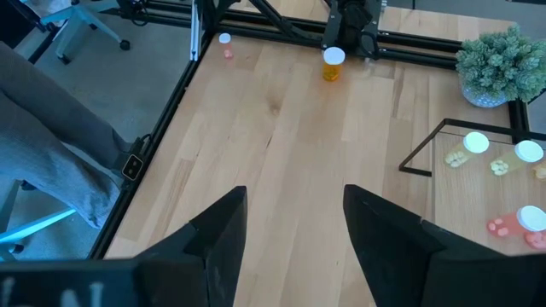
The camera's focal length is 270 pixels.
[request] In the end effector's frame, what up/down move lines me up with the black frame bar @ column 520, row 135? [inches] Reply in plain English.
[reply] In the tool frame, the vertical correction needed to align with the black frame bar @ column 520, row 135 is 2.0 in down.
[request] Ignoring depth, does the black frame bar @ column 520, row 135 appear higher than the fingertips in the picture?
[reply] Yes.
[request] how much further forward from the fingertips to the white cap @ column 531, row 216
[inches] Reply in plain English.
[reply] Something like 6.1 in.
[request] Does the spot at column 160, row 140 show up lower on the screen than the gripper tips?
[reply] No.
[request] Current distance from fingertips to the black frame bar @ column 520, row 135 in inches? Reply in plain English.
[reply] It's 16.3 in.
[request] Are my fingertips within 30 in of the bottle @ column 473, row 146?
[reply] yes
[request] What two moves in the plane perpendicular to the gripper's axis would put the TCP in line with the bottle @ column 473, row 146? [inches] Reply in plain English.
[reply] The sideways and vertical offset from the gripper's axis to the bottle @ column 473, row 146 is 9.3 in to the right and 2.2 in down.
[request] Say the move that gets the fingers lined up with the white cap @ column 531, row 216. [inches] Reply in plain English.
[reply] Needs 10.7 in to the right and 4.5 in down to point at the white cap @ column 531, row 216.
